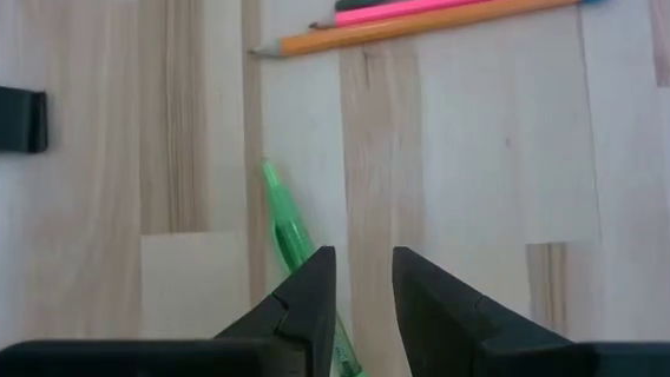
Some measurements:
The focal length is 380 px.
> How far into the scene is the point at (x=511, y=265), counting from the camera?
18.6 centimeters
> How far into the scene is the light green pen at pixel (x=286, y=223), counting from the camera?
16.1 centimeters
> How far into the scene is the point at (x=109, y=245), counting from the camera?
15.3 centimeters
> How far into the scene is the point at (x=145, y=290), counting from the camera?
15.4 centimeters
> How far into the scene is the point at (x=631, y=326), counting from the camera?
19.6 centimeters
> How far into the scene is the point at (x=531, y=187), counting from the camera?
19.1 centimeters
